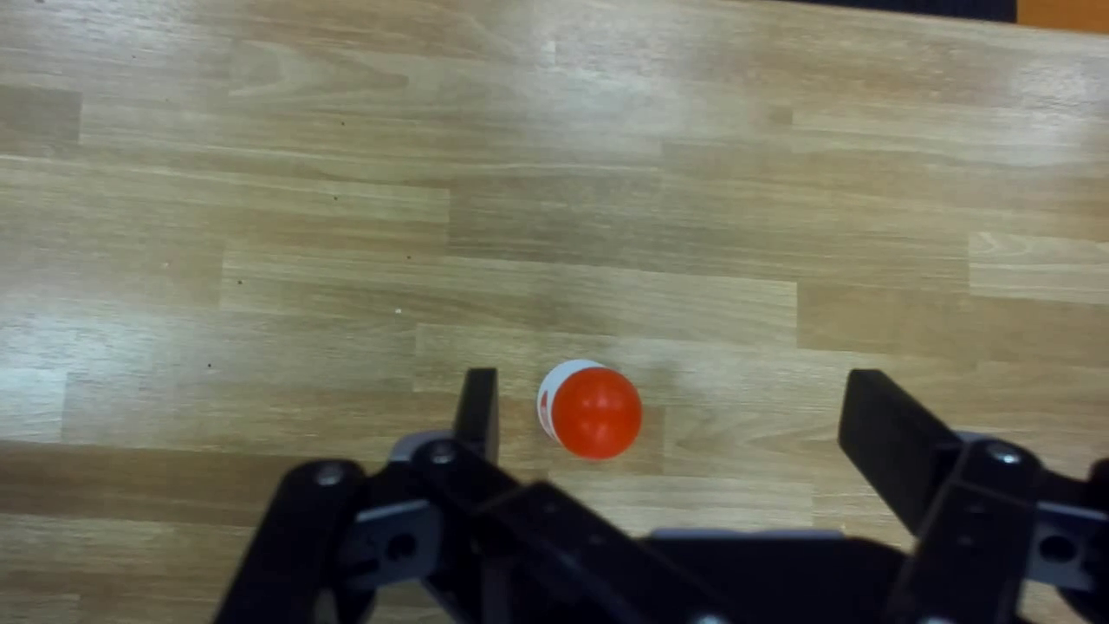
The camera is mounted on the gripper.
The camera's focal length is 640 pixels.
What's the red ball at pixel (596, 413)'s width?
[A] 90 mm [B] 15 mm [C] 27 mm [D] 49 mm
[C]
